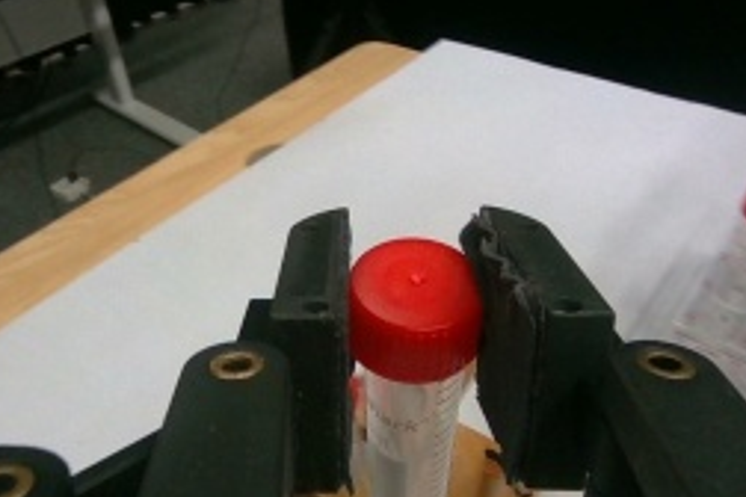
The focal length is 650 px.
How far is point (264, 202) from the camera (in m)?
0.478
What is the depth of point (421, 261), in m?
0.089
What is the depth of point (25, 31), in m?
1.617
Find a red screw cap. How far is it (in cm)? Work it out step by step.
Location: (415, 306)
Endpoints: (415, 241), (415, 383)
Apparent span = 383 - 241 = 142 px
Actual span ≈ 2.0 cm
Depth = focal length * actual span / apparent span = 650 * 2.0 / 142 = 9.2 cm
